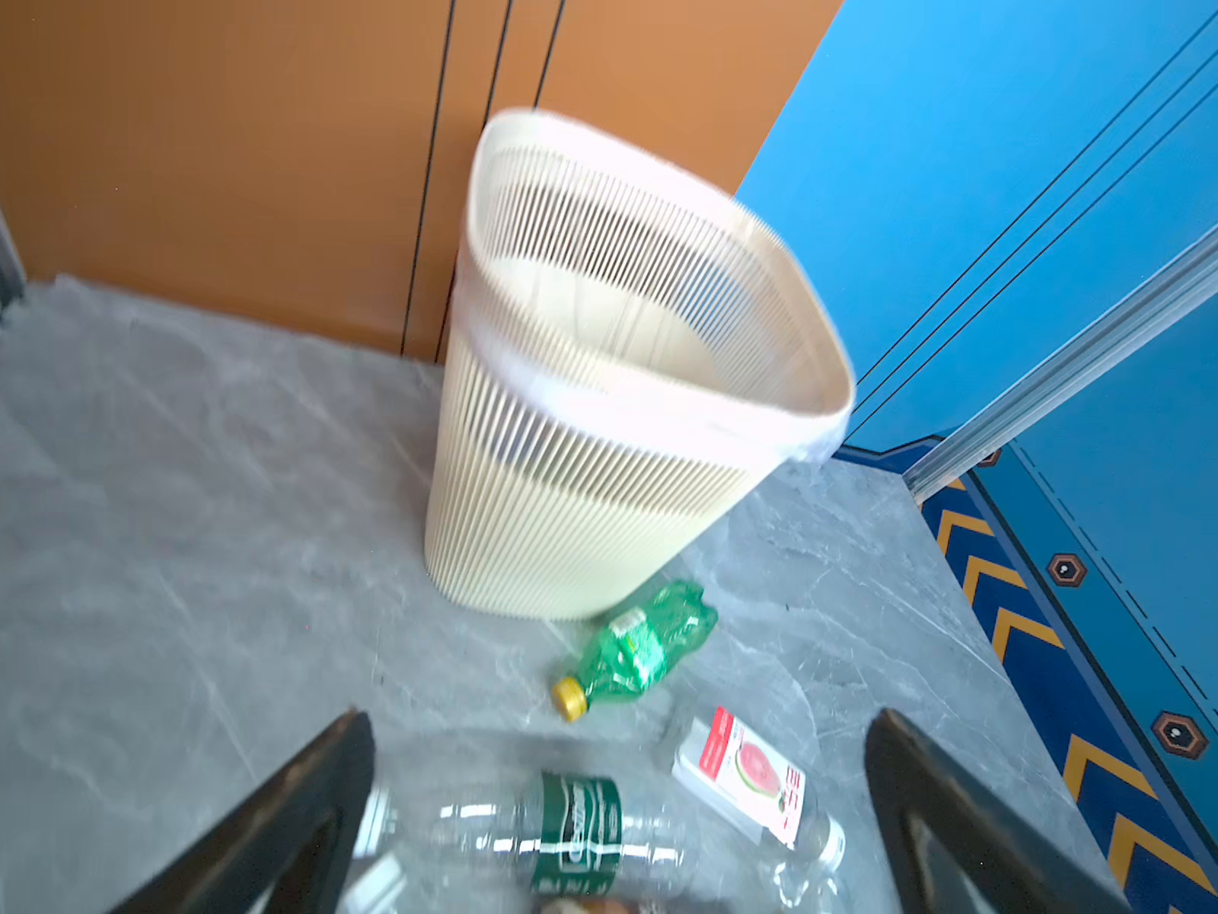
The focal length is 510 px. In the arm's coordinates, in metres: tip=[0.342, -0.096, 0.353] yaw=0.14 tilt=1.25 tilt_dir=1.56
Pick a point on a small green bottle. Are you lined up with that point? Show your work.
Small green bottle: pixel (636, 649)
Where the gripper would land if lowered straight down: (400, 894)
Gap right in the picture ~ 0.145 m
Gap up in the picture ~ 0.150 m
Picture right, in the arm's axes = (cos(yaw), sin(yaw)) = (cos(0.14), sin(0.14)) = (0.990, 0.140)
Picture up, in the arm's axes = (-sin(yaw), cos(yaw)) = (-0.140, 0.990)
Move = gap right * picture right + gap up * picture up = 0.145 * (0.990, 0.140) + 0.150 * (-0.140, 0.990) = (0.123, 0.169) m
New position = tip + move = (0.342, -0.096) + (0.123, 0.169) = (0.465, 0.073) m
Distance to move = sqrt(0.123**2 + 0.169**2) = 0.209 m
Lined up (within 0.02 m)? 0.209 >= 0.02, so no
